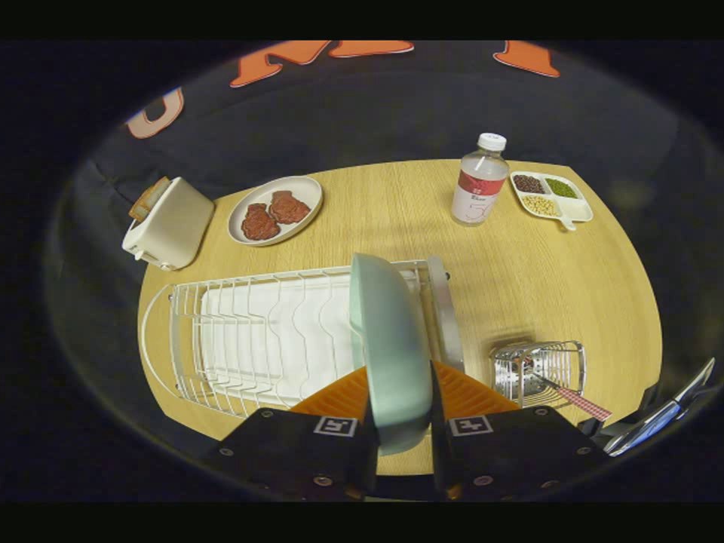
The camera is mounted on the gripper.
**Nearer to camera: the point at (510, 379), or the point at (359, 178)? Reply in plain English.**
The point at (510, 379) is closest.

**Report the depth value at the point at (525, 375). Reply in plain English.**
The camera is 247 millimeters from the point at (525, 375).

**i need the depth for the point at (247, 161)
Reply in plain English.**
Close to 490 millimeters.

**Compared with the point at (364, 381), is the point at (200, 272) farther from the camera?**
yes

